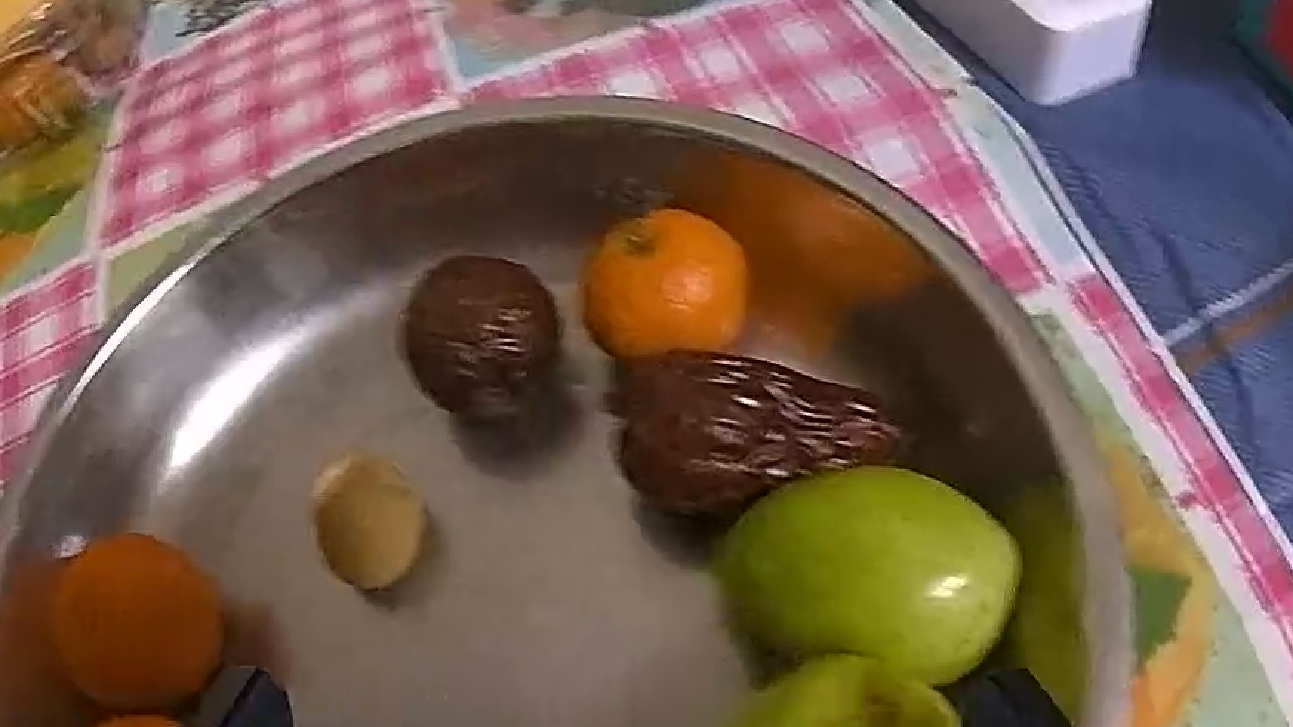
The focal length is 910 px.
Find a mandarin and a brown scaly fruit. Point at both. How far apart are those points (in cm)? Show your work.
Mandarin: at (668, 285), depth ~ 18.3 cm
Brown scaly fruit: at (745, 428), depth ~ 16.8 cm
Gap across the image ~ 3.2 cm
Depth gap = 18.3 - 16.8 = 1.5 cm
Distance = sqrt(gap across the image**2 + depth gap**2) = sqrt(3.2**2 + 1.5**2) = 3.5 cm
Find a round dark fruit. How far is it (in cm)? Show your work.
Pixel: (480, 332)
Opposite edges: (481, 256), (481, 424)
Span in pixels = 424 - 256 = 168 px
Physical span ~ 3.6 cm
Depth = focal length * physical span / span in pixels = 910 * 3.6 / 168 = 19.5 cm
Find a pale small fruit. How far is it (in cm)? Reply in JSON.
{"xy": [368, 520], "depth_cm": 17.9}
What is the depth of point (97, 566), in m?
0.167
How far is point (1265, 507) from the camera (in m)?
0.165
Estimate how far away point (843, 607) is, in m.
0.143
